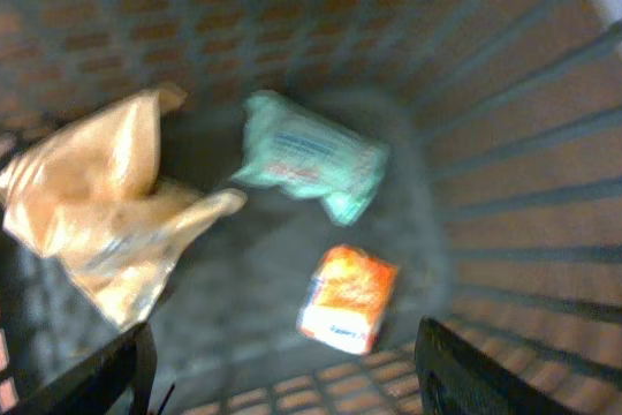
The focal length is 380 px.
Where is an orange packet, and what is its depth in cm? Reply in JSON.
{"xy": [341, 315], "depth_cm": 30.2}
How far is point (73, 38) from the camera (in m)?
0.211
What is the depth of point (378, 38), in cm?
27.1
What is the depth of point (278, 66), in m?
0.282
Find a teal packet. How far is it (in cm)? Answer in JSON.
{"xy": [311, 157], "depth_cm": 30.6}
